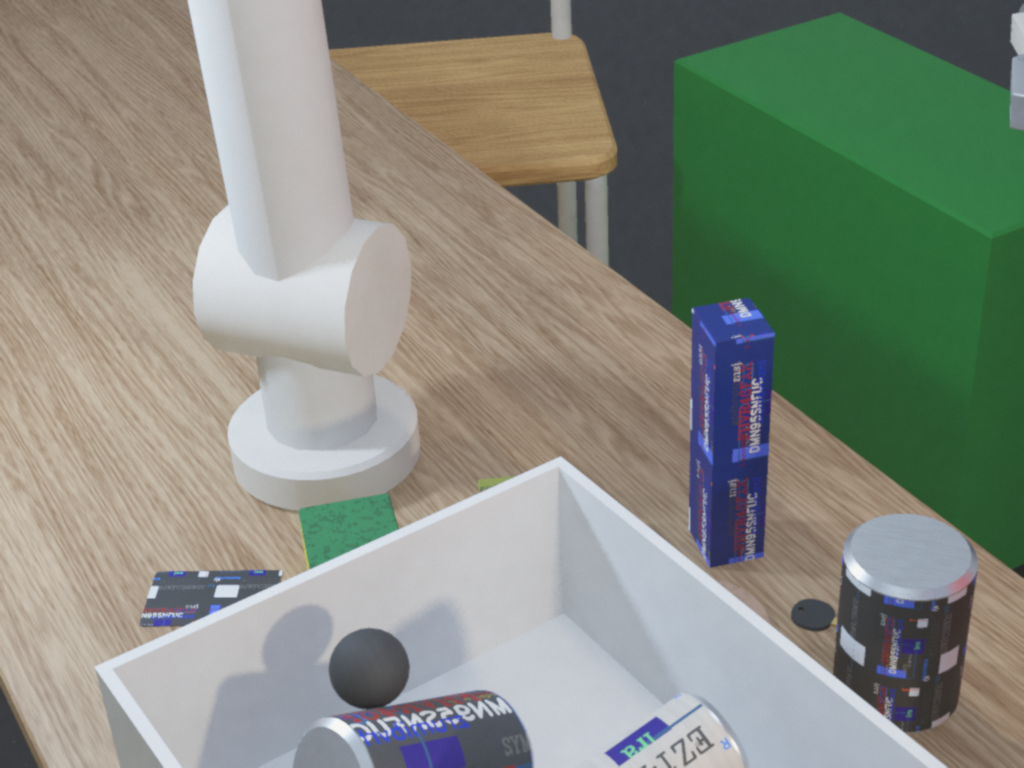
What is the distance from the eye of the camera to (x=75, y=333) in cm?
137.7

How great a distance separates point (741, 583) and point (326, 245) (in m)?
0.348

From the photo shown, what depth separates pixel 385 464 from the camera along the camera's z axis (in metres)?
1.160

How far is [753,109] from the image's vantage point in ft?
6.680

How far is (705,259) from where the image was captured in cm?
224.5

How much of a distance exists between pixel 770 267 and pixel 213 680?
4.384ft

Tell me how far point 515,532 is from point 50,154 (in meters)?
0.873

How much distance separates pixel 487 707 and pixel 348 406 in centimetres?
32.9

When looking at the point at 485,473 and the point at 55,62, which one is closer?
the point at 485,473

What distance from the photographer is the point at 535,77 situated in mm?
2249

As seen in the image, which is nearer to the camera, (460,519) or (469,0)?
(460,519)

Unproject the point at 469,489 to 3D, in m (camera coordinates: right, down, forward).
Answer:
(-0.030, 0.075, 1.176)

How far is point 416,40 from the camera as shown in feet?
11.732

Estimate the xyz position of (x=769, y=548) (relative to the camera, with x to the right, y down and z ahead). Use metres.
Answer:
(0.172, 0.110, 1.107)

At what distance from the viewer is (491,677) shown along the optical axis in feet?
3.328

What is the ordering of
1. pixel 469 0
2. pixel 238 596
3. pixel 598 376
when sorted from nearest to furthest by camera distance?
pixel 238 596 → pixel 598 376 → pixel 469 0

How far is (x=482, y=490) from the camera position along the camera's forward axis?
1.100 m

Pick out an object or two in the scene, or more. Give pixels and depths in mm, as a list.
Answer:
- key [813, 615]: 1046 mm
- card [200, 594]: 1094 mm
